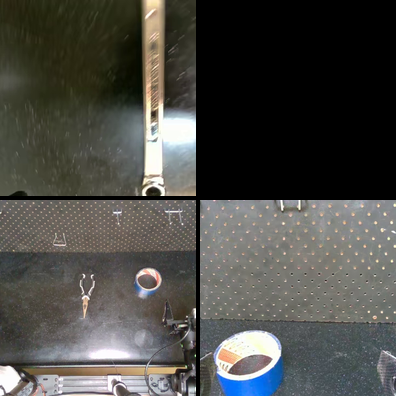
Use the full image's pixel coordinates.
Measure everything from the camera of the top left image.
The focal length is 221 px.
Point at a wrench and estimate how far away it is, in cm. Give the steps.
Location: (152, 102)
Opposite edges: (143, 102), (163, 102)
Size in pixels = 163 − 143 = 20 px
True size ≈ 1.3 cm
Depth = focal length × true size ÷ size in pixels = 221 × 1.3 ÷ 20 = 14.4 cm
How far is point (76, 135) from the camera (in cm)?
16.7
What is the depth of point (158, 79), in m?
0.145
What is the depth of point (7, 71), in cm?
15.6
